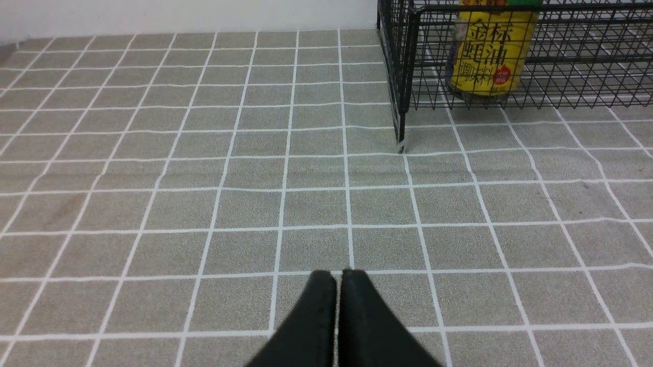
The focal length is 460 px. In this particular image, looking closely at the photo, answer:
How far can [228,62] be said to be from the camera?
51.4 centimetres

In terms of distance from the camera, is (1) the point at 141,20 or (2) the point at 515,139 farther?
(1) the point at 141,20

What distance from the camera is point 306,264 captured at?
301 mm

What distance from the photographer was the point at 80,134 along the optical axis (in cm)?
41.6

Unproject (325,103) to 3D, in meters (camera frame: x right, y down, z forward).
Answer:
(-0.003, -0.084, 0.449)

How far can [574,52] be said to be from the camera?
1.682ft

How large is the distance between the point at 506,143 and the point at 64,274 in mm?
350

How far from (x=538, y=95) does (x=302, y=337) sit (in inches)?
17.34

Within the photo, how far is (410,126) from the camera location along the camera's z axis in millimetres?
418

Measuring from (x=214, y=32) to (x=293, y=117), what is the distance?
220 millimetres

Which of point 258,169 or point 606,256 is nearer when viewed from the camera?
point 606,256

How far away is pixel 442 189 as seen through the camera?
1.158 ft

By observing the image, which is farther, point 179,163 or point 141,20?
point 141,20

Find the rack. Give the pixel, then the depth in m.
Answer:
(402, 76), 0.346 m

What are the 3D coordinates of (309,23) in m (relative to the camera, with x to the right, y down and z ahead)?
(-0.023, -0.204, 0.569)

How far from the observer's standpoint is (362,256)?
1.001ft

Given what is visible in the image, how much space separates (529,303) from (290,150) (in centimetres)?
21.7

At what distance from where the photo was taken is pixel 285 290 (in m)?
0.29
